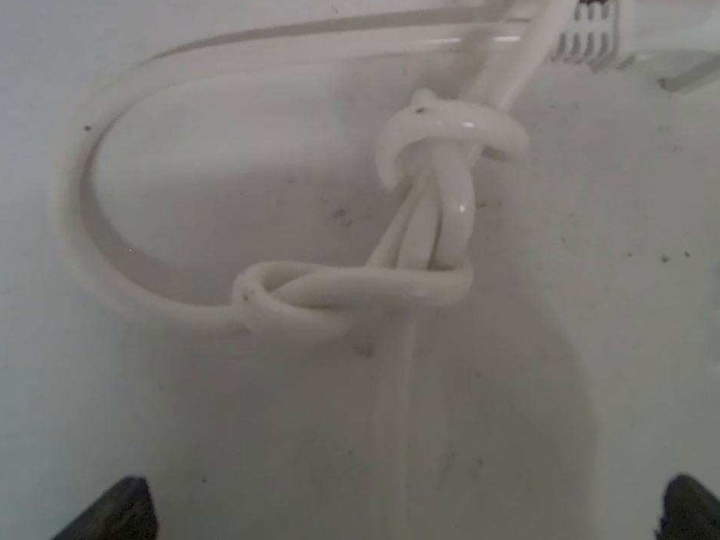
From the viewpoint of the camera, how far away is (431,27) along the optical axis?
4.92 inches

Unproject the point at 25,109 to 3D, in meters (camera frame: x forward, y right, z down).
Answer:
(0.118, -0.073, -0.034)

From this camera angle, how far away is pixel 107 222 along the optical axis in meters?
0.12

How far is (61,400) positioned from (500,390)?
9.0cm

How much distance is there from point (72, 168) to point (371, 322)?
0.237 feet

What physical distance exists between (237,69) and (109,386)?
70 mm

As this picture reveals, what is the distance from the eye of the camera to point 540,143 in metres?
0.12

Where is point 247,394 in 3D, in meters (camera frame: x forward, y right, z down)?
(0.114, -0.023, 0.024)

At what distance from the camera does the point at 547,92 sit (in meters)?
0.12

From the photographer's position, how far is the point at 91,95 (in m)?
0.12

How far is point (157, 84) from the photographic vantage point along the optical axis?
0.394ft

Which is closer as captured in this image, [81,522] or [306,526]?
[81,522]

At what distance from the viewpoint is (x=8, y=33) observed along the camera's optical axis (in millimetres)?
120

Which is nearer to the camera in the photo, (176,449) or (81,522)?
(81,522)

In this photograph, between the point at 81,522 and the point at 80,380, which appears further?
the point at 80,380

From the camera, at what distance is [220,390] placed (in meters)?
0.11

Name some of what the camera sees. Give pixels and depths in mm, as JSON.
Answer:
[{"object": "white plug", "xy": [695, 32], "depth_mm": 106}]

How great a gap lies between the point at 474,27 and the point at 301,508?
112 millimetres
